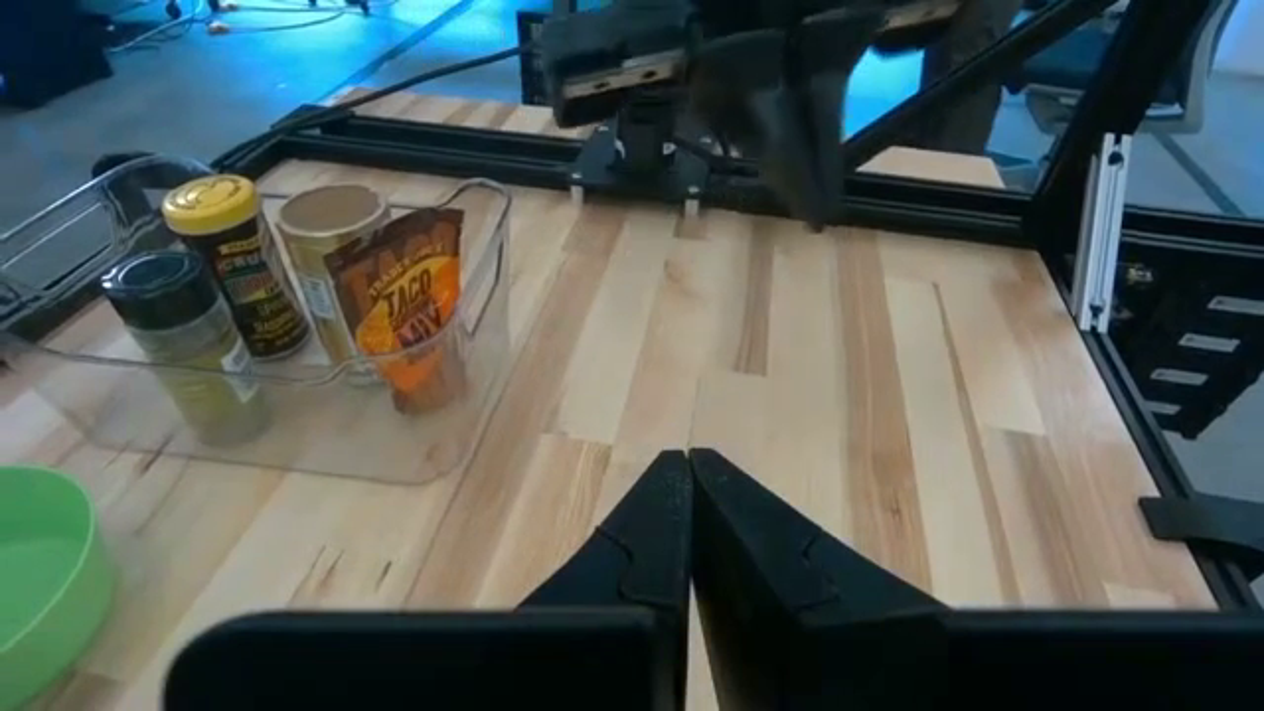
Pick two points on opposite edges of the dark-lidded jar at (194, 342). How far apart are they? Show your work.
Physical size ~ 10.8 cm
Edges: (140, 254), (253, 437)
Size in the image = sqrt((253 - 140)**2 + (437 - 254)**2) = 215 px
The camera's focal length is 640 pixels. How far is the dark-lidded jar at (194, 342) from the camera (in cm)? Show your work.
Depth = focal length * physical size / size in the image = 640 * 10.8 / 215 = 32.1 cm
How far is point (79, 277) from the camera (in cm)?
41.0
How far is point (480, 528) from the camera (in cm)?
33.8
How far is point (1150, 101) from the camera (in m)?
0.461
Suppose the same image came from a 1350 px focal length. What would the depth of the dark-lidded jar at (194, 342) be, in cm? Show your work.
Depth = focal length * physical size / size in the image = 1350 * 10.8 / 215 = 67.8 cm
